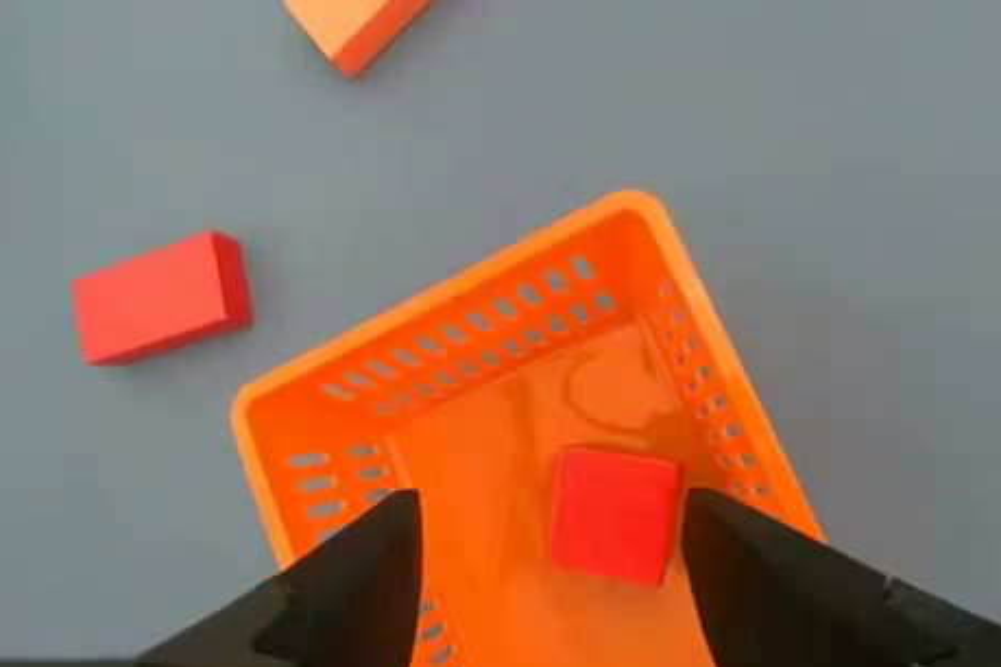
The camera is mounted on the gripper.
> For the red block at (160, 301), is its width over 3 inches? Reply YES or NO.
NO.
